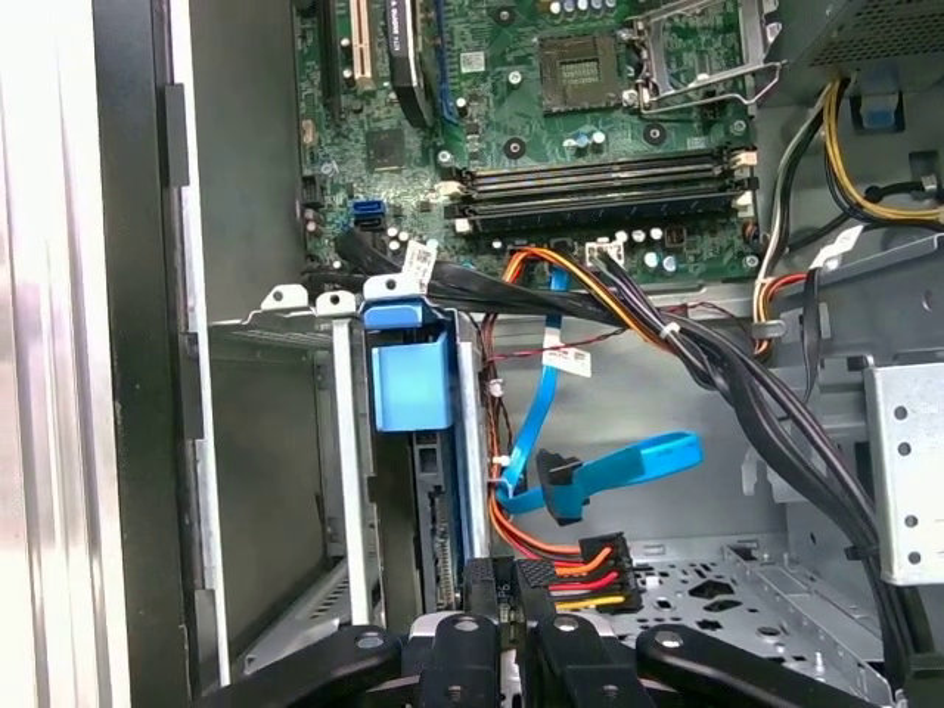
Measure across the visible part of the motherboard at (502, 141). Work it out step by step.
Real size ≈ 24.4 cm
Edges: (301, 141), (751, 141)
Size in pixels = 751 − 301 = 450 px
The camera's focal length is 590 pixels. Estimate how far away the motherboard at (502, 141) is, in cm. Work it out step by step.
Depth = focal length × real size ÷ size in pixels = 590 × 24.4 ÷ 450 = 32.0 cm
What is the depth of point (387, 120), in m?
0.326
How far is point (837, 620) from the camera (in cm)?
22.3
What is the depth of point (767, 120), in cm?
31.7
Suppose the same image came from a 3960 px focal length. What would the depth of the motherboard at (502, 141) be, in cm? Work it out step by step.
Depth = focal length × real size ÷ size in pixels = 3960 × 24.4 ÷ 450 = 214.7 cm
